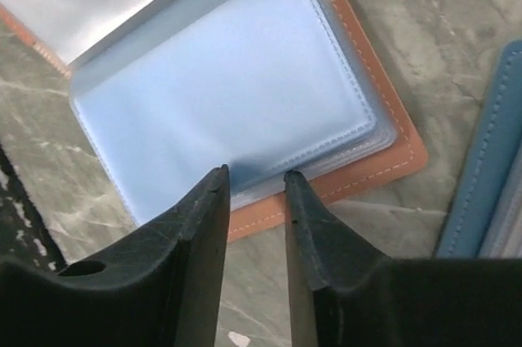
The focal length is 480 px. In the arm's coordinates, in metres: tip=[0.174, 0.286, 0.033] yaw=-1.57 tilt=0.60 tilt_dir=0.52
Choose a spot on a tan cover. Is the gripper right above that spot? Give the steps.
Tan cover: at (397, 161)
Spot straight below the gripper: (254, 179)
Gap right in the image ≈ 0.040 m
Gap up in the image ≈ 0.002 m
Image right, in the arm's axes = (cos(yaw), sin(yaw)) = (cos(-1.57), sin(-1.57)) = (0.001, -1.000)
Image up, in the arm's axes = (-sin(yaw), cos(yaw)) = (1.000, 0.001)
Move = gap right × image right + gap up × image up = 0.040 × (0.001, -1.000) + 0.002 × (1.000, 0.001) = (0.002, -0.040) m
Target = tip + move = (0.174, 0.286) + (0.002, -0.040) = (0.176, 0.246) m
Distance to move = √(0.002² + (-0.040)²) = 0.040 m
Lined up (within 0.02 m)? 0.040 ≥ 0.02, so no
